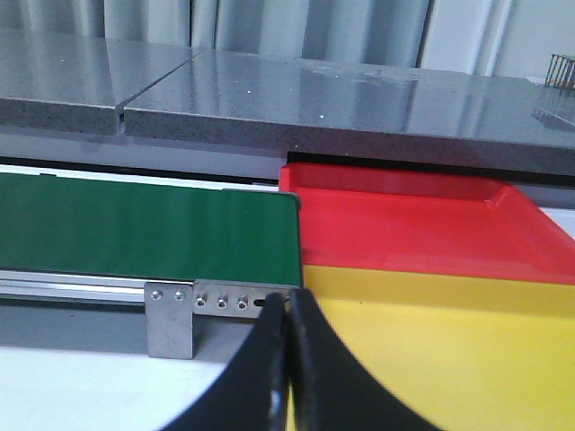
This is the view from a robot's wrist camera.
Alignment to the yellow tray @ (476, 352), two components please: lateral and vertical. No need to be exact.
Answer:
right by 0.15 m / down by 0.17 m
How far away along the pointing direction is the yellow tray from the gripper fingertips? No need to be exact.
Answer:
0.20 m
